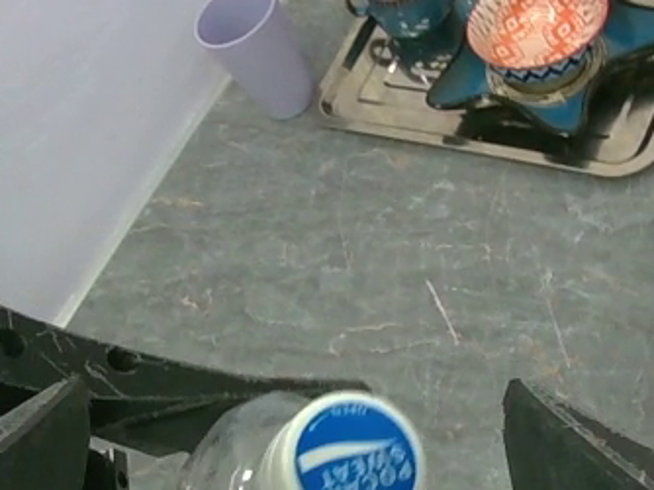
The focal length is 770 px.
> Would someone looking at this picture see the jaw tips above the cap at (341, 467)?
Yes.
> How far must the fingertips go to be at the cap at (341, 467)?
1.6 cm.
